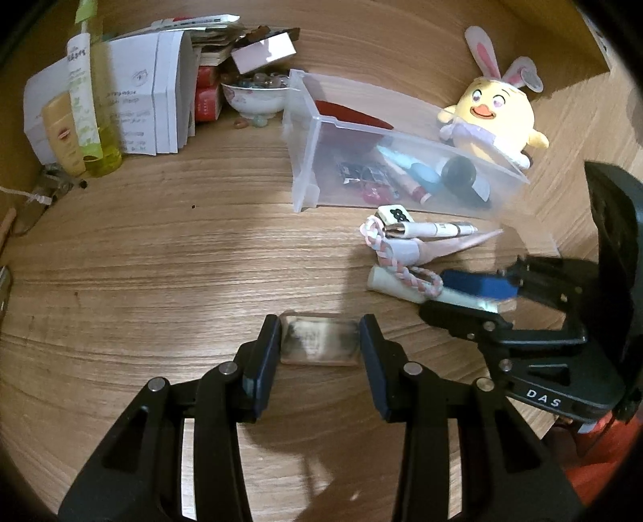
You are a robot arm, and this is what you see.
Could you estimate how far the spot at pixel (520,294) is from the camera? about 0.130 m
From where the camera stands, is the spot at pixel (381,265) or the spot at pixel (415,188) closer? the spot at pixel (381,265)
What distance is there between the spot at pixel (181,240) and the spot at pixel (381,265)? about 0.135 m
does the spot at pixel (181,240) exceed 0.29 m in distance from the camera no
